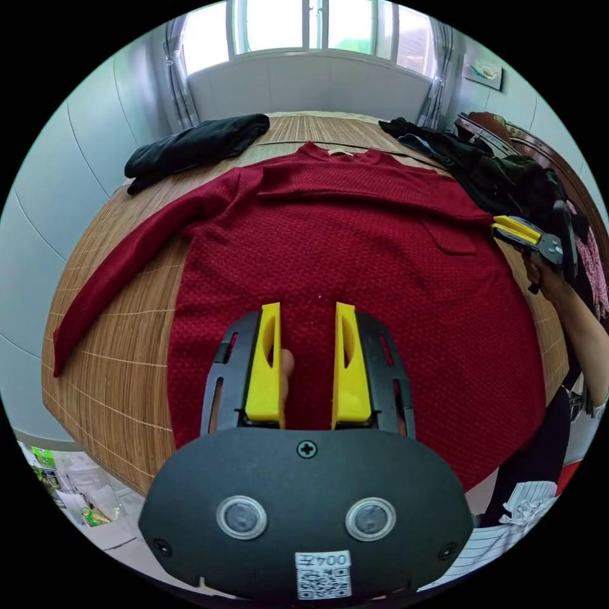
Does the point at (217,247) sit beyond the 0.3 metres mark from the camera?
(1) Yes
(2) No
2
